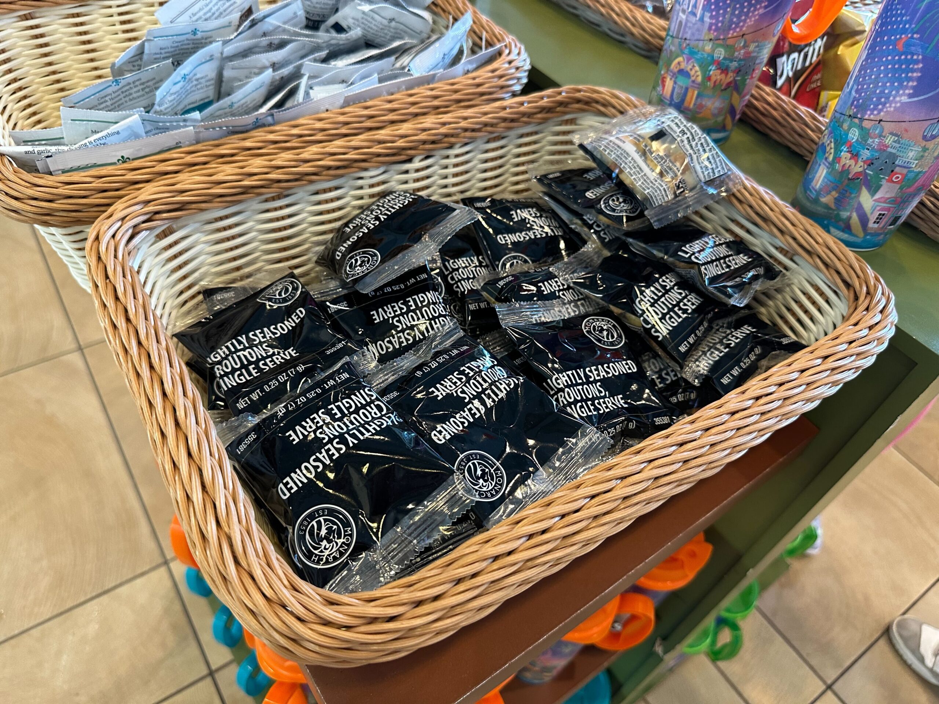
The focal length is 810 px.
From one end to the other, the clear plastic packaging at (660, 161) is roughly 3.6 in.
